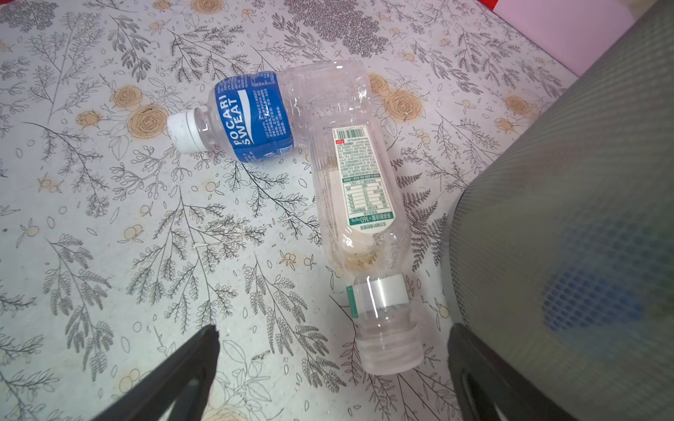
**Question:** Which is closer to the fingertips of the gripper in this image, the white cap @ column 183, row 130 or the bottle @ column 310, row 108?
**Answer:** The bottle.

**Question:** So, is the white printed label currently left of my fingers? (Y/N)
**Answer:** N.

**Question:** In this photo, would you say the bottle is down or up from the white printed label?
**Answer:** Up.

